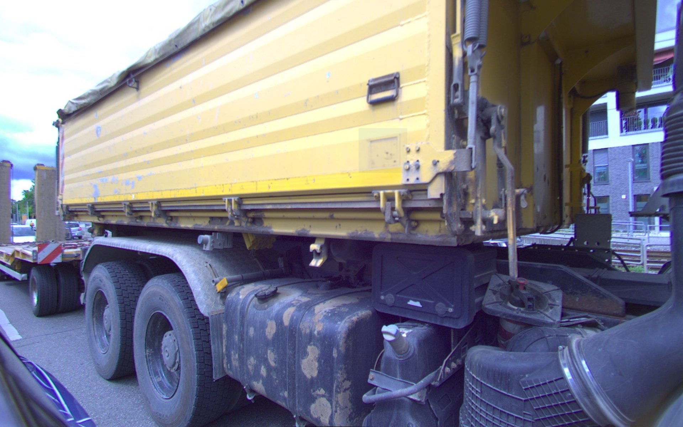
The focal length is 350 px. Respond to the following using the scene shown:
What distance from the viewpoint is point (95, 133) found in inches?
128

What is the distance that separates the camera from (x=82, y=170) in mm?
3504

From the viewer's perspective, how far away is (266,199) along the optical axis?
1.80 meters

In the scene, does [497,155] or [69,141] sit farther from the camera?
[69,141]

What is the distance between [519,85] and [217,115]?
1.23 m

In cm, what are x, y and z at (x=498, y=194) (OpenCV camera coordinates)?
(47, -5, 102)

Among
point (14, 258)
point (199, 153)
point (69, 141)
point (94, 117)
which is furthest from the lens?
point (14, 258)

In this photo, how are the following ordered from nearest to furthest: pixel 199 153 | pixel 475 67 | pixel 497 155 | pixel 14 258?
pixel 475 67, pixel 497 155, pixel 199 153, pixel 14 258

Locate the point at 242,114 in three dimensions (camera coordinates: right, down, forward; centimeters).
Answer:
(-42, -43, 160)

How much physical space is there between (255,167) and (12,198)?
14.5m

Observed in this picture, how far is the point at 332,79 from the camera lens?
55.0 inches

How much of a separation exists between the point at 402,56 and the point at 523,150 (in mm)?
523

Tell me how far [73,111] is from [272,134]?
3.17 meters

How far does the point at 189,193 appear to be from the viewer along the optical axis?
7.80ft

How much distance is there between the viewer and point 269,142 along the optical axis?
74.3 inches

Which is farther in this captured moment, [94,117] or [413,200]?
[94,117]

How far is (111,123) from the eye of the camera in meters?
2.95

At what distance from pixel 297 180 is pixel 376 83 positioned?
26.7 inches

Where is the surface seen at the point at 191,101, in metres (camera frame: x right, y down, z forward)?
(-0.76, -0.56, 1.87)

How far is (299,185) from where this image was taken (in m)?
1.50

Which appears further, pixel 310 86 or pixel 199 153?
pixel 199 153

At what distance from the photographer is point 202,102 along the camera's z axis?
186 centimetres

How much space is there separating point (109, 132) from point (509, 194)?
124 inches
